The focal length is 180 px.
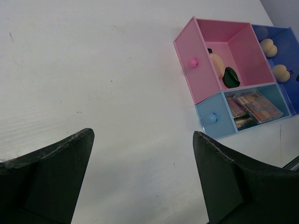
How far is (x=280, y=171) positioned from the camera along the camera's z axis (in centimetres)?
6.6

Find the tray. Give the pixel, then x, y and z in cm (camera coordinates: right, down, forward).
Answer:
(194, 61), at (8.4, -9.9, 34.5)

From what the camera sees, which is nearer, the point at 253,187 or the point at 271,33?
the point at 253,187

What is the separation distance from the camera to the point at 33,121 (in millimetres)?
250

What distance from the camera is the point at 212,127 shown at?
0.338m

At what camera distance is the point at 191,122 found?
35.5cm

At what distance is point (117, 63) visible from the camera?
0.329 metres

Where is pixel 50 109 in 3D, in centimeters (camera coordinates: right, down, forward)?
(-14.3, -0.6, 26.3)

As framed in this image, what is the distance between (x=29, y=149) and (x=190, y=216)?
262 mm

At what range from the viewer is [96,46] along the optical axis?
32.3cm

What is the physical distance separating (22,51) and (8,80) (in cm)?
5.1

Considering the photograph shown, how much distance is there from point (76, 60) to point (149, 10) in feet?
0.689

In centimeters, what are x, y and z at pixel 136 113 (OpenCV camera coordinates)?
(-2.2, 0.0, 31.5)

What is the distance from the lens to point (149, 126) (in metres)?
0.318

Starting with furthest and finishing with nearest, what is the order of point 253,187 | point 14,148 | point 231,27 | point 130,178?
point 231,27
point 130,178
point 14,148
point 253,187

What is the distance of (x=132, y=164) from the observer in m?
0.286

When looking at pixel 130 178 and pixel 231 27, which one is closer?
pixel 130 178

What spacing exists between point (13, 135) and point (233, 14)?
0.603 meters
